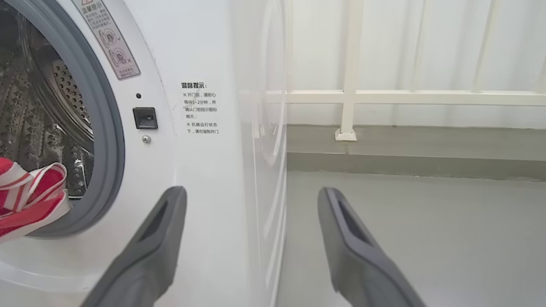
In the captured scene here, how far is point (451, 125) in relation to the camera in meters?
1.298

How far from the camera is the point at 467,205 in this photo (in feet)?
3.293

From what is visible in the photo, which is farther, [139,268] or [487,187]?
[487,187]

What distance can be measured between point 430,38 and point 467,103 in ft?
0.858

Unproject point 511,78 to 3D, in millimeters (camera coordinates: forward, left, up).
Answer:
(1174, -788, 249)

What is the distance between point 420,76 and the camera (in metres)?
1.192

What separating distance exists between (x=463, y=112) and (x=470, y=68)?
0.171 m

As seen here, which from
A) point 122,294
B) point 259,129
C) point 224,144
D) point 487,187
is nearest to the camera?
point 122,294

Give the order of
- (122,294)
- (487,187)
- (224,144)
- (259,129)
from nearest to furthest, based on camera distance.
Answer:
(122,294) → (224,144) → (259,129) → (487,187)

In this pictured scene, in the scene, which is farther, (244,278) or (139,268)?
(244,278)

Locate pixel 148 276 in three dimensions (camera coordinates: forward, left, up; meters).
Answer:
(0.074, 0.029, -0.029)

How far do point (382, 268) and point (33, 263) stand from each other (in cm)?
52.6

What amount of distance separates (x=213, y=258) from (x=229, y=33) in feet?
0.766

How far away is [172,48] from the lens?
267 mm

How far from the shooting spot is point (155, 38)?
265 millimetres

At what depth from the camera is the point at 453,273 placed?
2.519 feet

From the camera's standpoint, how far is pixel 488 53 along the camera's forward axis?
3.762 ft

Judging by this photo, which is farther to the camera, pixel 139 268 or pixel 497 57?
pixel 497 57

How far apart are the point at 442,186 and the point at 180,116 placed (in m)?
1.027

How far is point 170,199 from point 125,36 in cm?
24.2

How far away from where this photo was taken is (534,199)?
102.0 centimetres

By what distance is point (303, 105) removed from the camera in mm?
1309

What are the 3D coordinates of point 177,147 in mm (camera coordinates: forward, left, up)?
(304, 90, 5)
